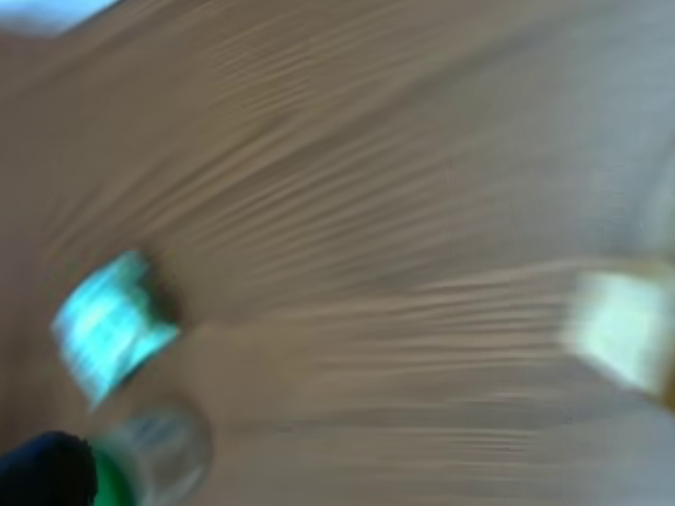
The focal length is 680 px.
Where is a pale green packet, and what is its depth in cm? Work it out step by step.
Position in the image: (111, 329)
Opposite edges: (79, 287), (143, 361)
Size in pixels = √((143 − 79)² + (361 − 287)²) = 98 px
Actual size ≈ 7.3 cm
Distance from the camera = focal length × actual size ÷ size in pixels = 680 × 7.3 ÷ 98 = 50.7 cm
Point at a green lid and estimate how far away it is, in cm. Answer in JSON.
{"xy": [115, 504], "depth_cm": 43.2}
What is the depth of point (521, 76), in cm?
34.6
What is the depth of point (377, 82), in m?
0.385
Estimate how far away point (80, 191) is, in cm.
52.4
